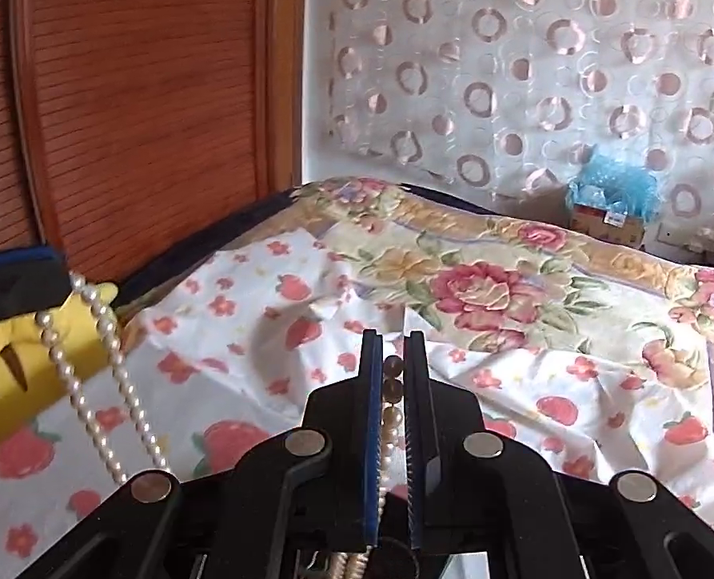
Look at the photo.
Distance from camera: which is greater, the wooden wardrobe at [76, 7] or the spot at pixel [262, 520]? The wooden wardrobe at [76, 7]
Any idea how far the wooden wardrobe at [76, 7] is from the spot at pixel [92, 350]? Approximately 0.637 metres
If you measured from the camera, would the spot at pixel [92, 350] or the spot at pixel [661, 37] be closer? The spot at pixel [92, 350]
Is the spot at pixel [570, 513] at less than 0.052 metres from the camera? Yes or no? No
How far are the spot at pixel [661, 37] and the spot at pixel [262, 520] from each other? Approximately 2.027 metres
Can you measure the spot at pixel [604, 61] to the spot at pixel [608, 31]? Approximately 0.126 metres
